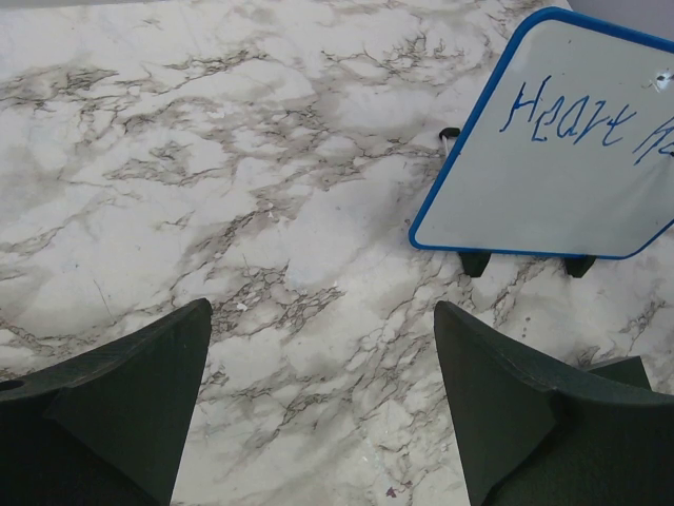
Would you say the whiteboard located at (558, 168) is left or right of the gripper? Format: JSON
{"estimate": "right"}
how far ahead of the gripper tips is the whiteboard along its axis
In cm, please. Round it. Format: JSON
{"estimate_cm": 19}
